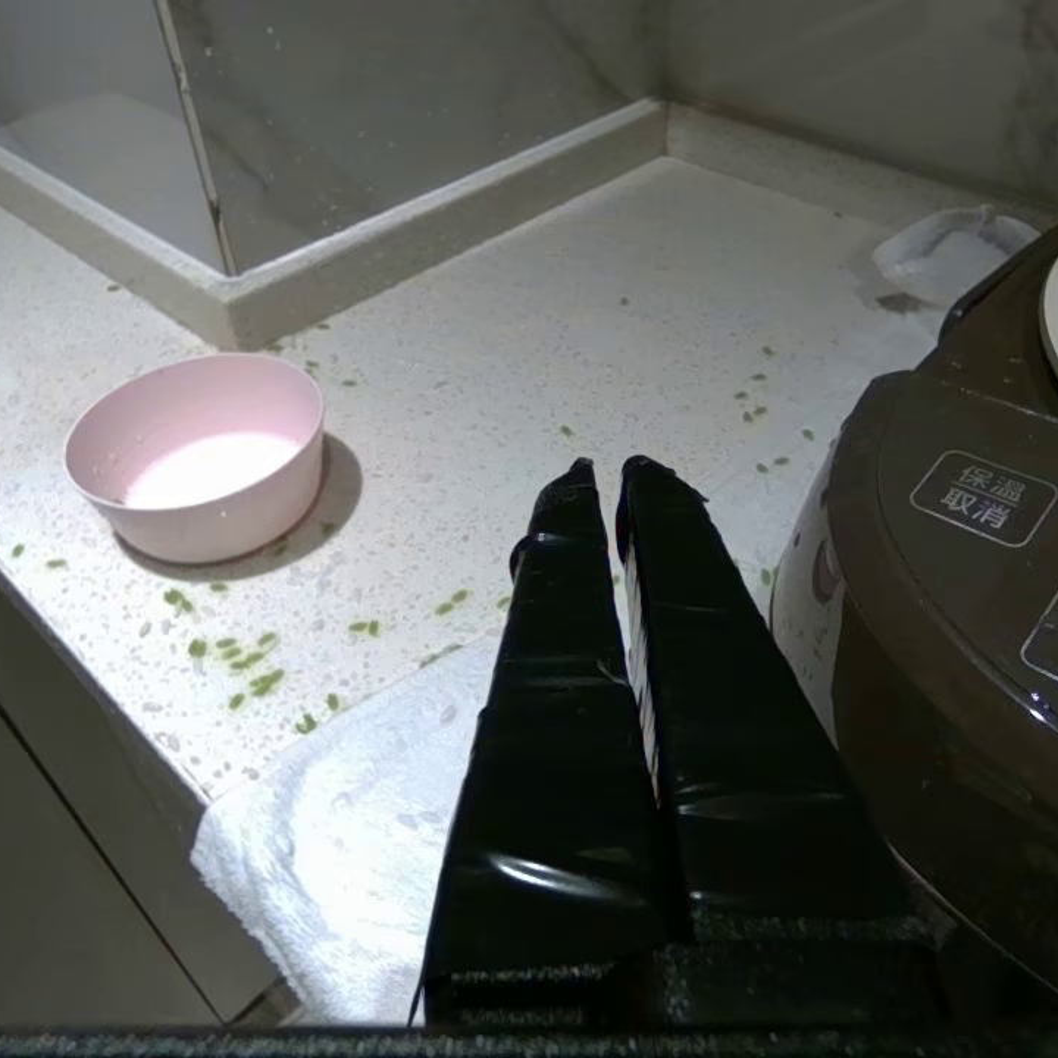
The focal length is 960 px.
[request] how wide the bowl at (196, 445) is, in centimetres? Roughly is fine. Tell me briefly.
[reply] Edge to edge, the bowl at (196, 445) spans 12 cm.
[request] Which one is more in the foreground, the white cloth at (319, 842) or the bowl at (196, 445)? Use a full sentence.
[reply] Between the bowl at (196, 445) and the white cloth at (319, 842), the nearer to the camera turns out to be the white cloth.
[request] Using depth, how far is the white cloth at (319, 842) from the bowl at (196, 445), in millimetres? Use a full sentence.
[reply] The Euclidean distance from the white cloth at (319, 842) to the bowl at (196, 445) measures 253 mm.
